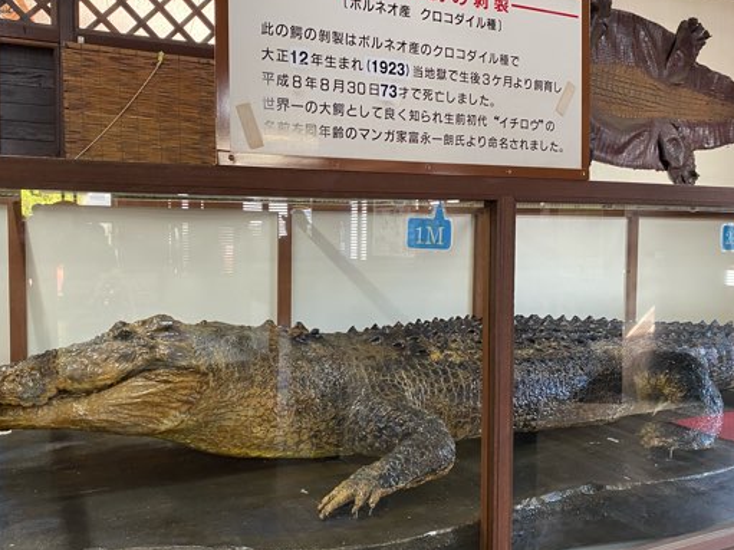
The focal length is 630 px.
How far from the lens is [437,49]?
3.51 ft

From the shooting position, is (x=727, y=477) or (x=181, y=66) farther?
(x=181, y=66)

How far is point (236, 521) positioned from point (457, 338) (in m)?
0.79

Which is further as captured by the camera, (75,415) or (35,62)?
(35,62)

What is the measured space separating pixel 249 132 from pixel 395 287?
3.52ft

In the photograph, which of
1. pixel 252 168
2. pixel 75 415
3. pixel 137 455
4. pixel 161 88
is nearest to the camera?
pixel 252 168

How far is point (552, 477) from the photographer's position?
1.56 meters

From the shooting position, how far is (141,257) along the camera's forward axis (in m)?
1.37

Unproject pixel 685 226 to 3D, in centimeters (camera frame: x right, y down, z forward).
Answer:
(100, -15, 196)

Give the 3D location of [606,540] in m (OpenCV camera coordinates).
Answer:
(0.53, 0.59, 1.40)

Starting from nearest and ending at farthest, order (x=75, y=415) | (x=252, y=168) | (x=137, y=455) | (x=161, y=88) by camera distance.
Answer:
(x=252, y=168) < (x=75, y=415) < (x=137, y=455) < (x=161, y=88)

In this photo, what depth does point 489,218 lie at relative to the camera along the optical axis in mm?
1129

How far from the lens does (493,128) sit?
3.65 ft

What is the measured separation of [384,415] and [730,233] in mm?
1183

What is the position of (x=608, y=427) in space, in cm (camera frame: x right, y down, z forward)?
(75, 47, 196)

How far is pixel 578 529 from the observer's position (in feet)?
4.68

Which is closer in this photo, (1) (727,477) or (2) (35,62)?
(1) (727,477)

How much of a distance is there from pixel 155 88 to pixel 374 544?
5.08 ft

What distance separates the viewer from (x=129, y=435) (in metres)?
1.43

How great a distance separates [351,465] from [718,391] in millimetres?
1446

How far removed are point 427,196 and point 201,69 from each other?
1448 mm

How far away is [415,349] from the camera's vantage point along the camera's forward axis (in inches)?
69.7

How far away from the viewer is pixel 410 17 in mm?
1054
